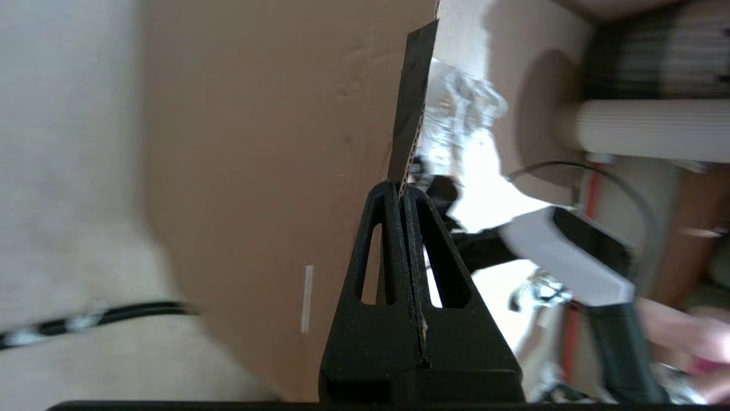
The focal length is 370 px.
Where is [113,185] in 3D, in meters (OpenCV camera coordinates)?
(-0.336, -0.033, 0.489)

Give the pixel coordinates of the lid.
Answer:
[256, 142]

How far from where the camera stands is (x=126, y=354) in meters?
0.57

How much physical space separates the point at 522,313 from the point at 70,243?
139.4 centimetres

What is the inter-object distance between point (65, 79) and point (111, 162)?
0.11 m

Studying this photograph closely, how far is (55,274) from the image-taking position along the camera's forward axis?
47.8 centimetres

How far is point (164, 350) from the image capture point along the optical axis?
60.4 centimetres

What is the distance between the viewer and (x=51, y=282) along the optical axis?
0.48 metres

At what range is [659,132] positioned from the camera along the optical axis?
3.195 feet

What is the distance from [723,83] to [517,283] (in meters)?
0.80

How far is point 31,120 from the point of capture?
43.6cm

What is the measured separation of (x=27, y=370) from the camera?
495 mm

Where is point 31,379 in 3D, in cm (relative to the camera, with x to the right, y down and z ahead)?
(-45.6, 23.3, 50.0)

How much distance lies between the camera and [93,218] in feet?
1.59

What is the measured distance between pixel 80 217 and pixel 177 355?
0.923 feet

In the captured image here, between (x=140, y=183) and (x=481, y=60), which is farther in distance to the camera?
(x=481, y=60)

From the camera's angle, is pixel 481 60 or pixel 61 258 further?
pixel 481 60
